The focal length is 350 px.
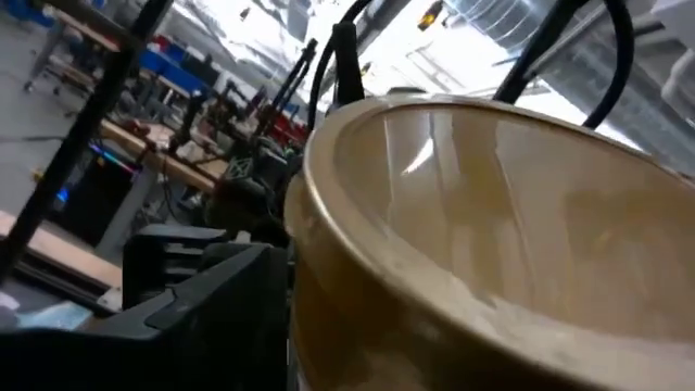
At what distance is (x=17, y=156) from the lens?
2.53 meters

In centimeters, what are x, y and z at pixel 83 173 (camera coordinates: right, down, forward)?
(-155.9, -14.9, 203.6)

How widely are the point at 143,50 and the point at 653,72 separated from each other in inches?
138.47

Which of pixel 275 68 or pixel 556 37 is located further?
pixel 275 68

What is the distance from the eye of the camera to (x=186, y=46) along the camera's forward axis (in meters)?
4.14

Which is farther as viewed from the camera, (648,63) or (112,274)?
(648,63)

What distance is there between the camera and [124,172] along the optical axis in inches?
78.93

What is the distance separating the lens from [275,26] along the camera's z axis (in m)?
4.03

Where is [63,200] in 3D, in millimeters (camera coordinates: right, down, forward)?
(-1691, 9, 2056)

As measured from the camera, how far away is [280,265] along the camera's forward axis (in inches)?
4.47

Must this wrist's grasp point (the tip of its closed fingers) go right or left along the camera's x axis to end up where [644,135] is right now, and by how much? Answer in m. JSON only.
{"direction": "right", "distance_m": 2.618}

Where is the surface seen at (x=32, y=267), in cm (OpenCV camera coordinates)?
(-57.9, 12.6, 63.5)

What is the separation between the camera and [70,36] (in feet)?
12.52

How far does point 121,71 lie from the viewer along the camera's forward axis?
0.32 meters

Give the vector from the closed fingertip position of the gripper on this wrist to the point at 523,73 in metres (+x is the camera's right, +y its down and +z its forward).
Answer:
(0.332, -0.265, 0.576)

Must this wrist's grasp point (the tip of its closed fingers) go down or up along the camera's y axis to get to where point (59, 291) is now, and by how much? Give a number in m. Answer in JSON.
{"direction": "down", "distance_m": 0.148}

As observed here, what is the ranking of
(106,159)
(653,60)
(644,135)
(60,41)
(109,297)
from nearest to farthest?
(109,297) → (106,159) → (653,60) → (644,135) → (60,41)

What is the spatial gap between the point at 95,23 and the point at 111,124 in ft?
6.48

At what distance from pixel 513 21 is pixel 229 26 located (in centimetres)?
309.9

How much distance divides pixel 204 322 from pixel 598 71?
3.33 metres

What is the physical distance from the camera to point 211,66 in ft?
13.42

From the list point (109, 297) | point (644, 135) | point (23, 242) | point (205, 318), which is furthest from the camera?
point (644, 135)

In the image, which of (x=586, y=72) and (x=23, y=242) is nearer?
(x=23, y=242)

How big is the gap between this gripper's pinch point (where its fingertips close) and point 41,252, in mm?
840

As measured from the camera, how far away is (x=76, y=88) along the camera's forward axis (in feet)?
12.82

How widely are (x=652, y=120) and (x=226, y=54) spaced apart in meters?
4.31

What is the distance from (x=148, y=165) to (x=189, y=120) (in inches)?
13.91
